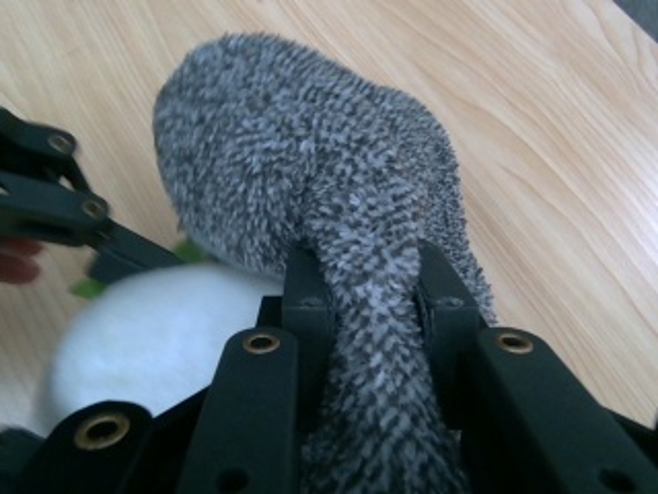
<question>I need to know which of the surface at 54,163 and the surface at 214,309 is farther from the camera.</question>
<answer>surface at 54,163</answer>
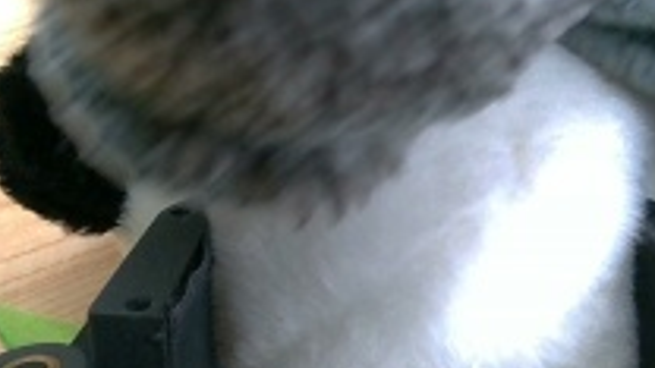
<question>I need to know which of the surface at 240,331 and the surface at 36,268 is farther from the camera.</question>
<answer>surface at 36,268</answer>
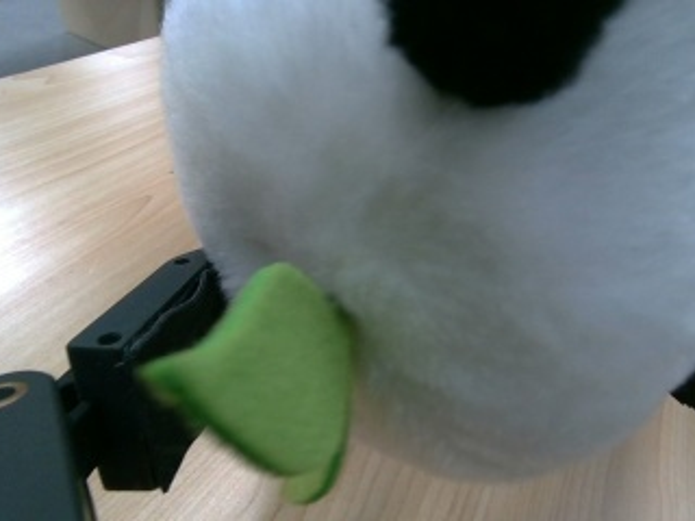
<question>I need to know which of the surface at 431,283 and the surface at 231,467 is farther from the camera.</question>
<answer>surface at 231,467</answer>
